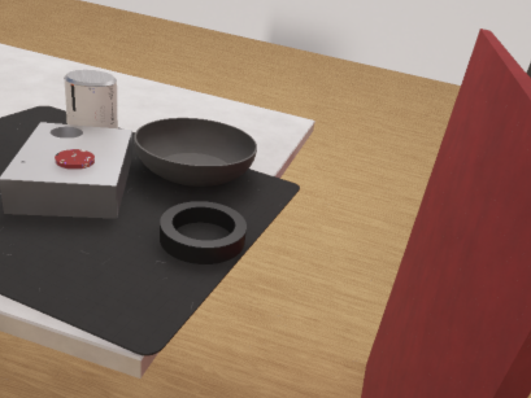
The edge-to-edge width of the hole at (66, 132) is 4.3 cm.
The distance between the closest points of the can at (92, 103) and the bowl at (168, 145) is 4.9 cm.
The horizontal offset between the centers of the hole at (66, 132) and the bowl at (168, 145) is 18.3 cm.
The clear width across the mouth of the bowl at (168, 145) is 17.7 cm.
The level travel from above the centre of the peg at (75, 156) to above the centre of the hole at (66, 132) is 9.5 cm.
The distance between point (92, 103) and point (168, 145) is 12.9 cm.
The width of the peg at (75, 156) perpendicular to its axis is 4.7 cm.
